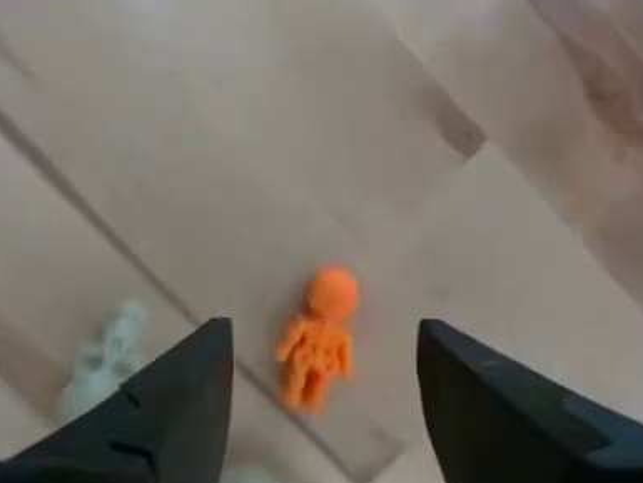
### Test: the tiny orange plastic skeleton width greater than 30 mm?
A) No B) Yes
A)

### How long is the tiny orange plastic skeleton at its longest point?
A) 75 mm B) 36 mm
B)

